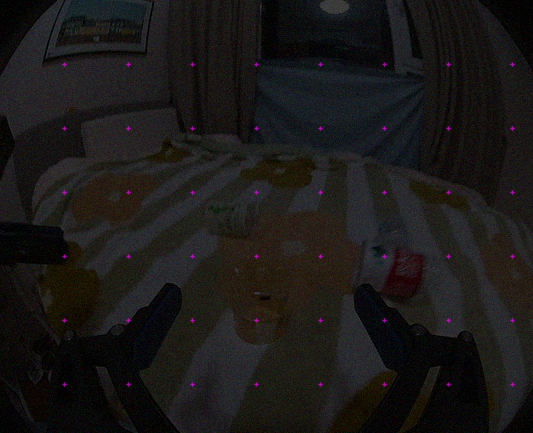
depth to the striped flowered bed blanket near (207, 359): 16.9 centimeters
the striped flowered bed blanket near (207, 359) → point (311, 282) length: 16.5 centimeters
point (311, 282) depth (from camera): 26.6 centimeters
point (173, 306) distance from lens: 9.3 centimeters
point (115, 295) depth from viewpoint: 22.3 centimeters
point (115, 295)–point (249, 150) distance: 74.8 centimeters
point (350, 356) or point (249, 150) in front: point (350, 356)
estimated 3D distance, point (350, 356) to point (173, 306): 17.3 centimeters
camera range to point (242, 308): 17.7 centimeters
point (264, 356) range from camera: 17.5 centimeters
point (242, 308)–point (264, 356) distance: 5.6 centimeters
